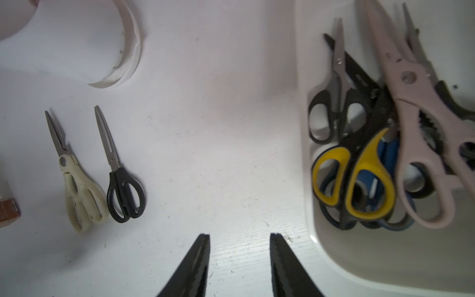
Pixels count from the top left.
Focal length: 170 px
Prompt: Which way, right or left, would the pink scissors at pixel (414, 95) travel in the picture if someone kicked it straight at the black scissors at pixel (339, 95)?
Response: left

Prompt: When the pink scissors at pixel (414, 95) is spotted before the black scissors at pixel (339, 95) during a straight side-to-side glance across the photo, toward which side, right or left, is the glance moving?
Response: left

